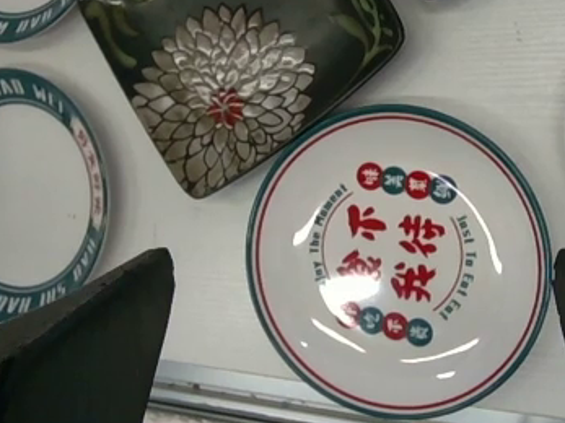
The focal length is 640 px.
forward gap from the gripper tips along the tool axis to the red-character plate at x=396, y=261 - 15.0 centimeters
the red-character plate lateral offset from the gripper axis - Right: 2.2 centimeters
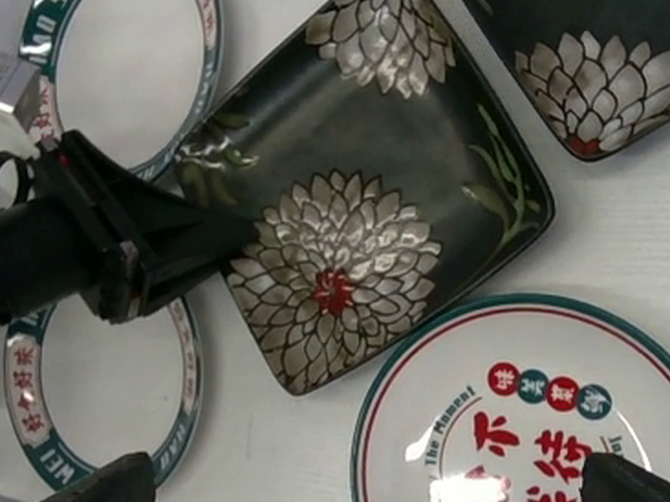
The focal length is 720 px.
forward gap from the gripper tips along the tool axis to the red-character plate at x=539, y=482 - 12.3 centimeters
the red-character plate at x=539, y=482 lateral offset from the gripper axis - Right: 9.1 centimeters
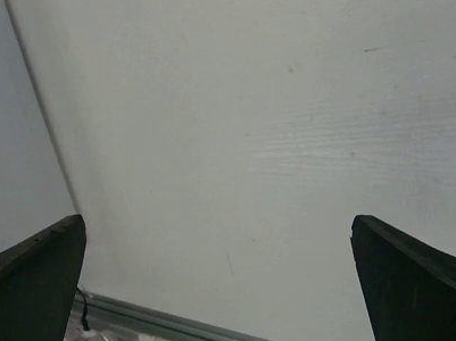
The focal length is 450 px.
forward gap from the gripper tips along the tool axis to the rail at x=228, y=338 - 9.7 centimeters
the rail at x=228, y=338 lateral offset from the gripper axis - Right: 1.0 centimeters
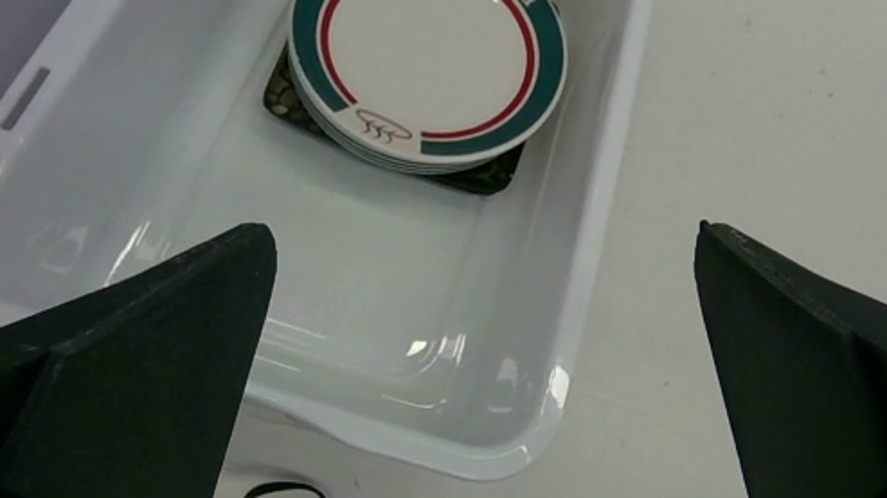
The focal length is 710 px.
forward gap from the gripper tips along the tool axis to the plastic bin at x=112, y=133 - 19.4 centimeters
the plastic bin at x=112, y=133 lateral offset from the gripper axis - Left: 23.1 centimeters
